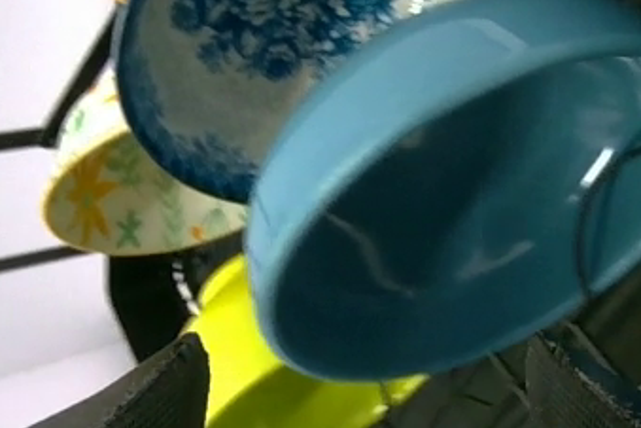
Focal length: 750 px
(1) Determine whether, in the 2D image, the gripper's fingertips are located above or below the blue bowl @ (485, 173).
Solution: In the 2D image, the gripper's fingertips are below the blue bowl @ (485, 173).
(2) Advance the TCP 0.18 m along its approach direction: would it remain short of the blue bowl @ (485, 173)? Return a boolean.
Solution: false
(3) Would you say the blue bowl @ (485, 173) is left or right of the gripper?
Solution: I'm going with right.
